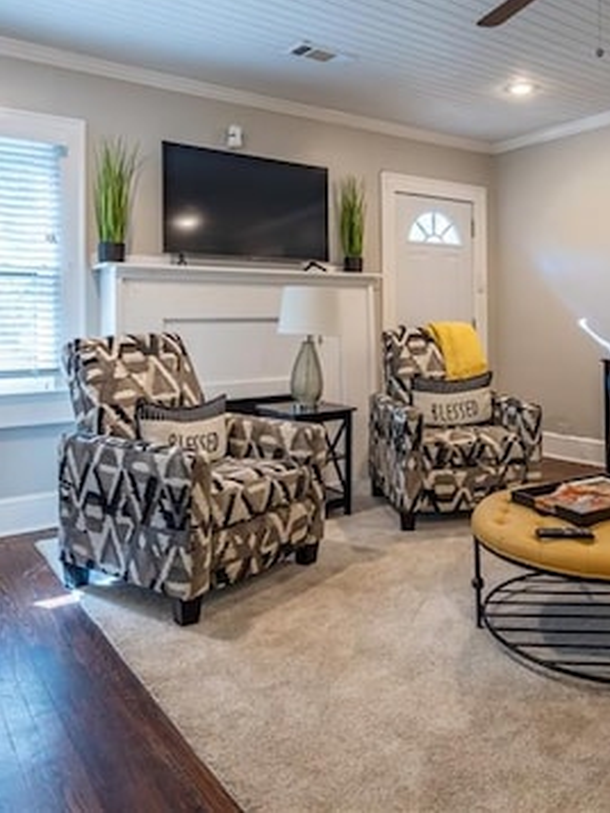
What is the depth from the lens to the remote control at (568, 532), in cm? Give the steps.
Opposite edges: (535, 532), (594, 534)
True size across the line of sight ≈ 18.1 cm
Apparent size = √((594 - 535)² + (534 - 532)²) = 59 px
Focal length ≈ 700 px
Distance = focal length × true size / apparent size = 700 × 18.1 / 59 = 214.7 cm
